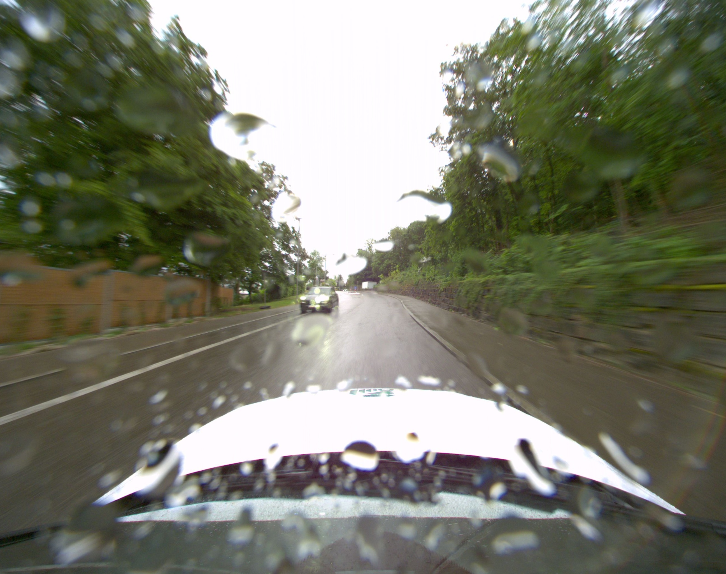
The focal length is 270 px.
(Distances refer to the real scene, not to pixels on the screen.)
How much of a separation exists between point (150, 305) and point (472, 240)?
2744cm

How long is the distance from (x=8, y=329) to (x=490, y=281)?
14.0m

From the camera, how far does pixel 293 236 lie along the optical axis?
33.2 meters

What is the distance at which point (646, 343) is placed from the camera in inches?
175

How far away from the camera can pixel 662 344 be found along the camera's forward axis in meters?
4.17

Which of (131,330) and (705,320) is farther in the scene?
(131,330)

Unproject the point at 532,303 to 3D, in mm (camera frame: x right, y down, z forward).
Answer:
(4610, 503, 7594)

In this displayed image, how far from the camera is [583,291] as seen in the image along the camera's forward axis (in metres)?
5.84

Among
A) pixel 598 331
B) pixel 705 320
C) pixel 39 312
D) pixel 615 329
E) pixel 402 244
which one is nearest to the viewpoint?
pixel 705 320

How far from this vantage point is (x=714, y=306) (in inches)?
141

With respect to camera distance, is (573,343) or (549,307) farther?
(549,307)

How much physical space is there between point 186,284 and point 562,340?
13.6 metres

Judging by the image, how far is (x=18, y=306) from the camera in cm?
617

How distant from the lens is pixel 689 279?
4037 mm

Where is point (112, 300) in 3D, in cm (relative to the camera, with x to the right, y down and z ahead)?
(-793, 45, 843)

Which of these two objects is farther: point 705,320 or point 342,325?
point 342,325

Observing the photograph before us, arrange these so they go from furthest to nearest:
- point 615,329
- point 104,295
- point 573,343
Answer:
1. point 104,295
2. point 573,343
3. point 615,329

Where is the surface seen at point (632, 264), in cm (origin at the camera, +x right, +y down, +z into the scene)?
(483, -38, 496)

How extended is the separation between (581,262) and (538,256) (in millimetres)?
2343

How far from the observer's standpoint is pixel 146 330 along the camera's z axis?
8936 millimetres

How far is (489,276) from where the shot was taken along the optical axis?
39.8 feet

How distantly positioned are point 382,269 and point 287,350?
69231 mm

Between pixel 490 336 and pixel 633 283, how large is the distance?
3.80 meters
